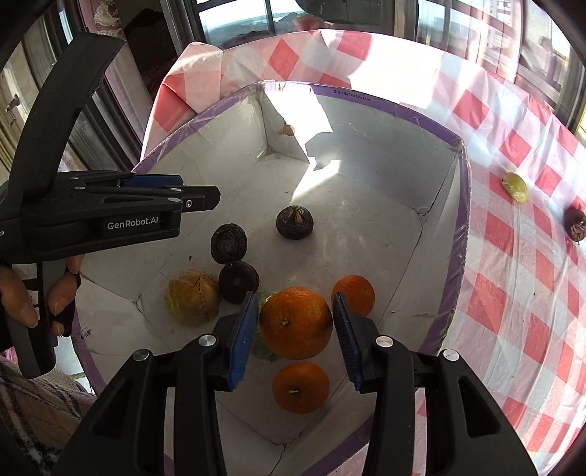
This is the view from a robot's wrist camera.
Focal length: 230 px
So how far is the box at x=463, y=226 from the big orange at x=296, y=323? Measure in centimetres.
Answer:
10.9 centimetres
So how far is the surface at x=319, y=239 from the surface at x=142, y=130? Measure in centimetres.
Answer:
111.6 centimetres
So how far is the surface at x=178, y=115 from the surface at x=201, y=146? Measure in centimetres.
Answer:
4.6 centimetres
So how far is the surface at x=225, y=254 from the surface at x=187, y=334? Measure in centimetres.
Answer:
9.6 centimetres
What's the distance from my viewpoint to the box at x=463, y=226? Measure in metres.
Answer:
0.106 metres
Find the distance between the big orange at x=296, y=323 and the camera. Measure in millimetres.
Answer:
91 millimetres
